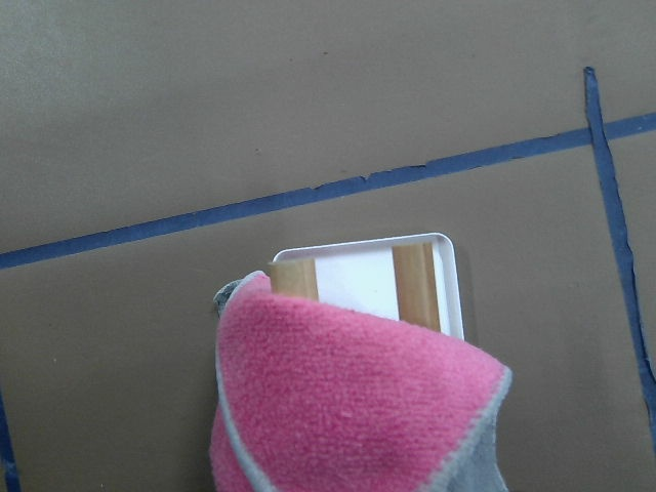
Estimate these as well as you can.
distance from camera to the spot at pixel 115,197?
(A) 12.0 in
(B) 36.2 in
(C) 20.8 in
(A)
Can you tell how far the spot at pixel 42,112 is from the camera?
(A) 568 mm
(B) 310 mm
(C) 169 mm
(B)
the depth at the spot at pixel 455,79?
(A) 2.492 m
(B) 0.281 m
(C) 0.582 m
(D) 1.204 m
(B)
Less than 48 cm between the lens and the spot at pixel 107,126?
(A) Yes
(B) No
(A)
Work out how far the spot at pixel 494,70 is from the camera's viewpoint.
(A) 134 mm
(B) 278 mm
(B)
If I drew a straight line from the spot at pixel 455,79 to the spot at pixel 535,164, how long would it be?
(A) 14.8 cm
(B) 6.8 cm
(B)
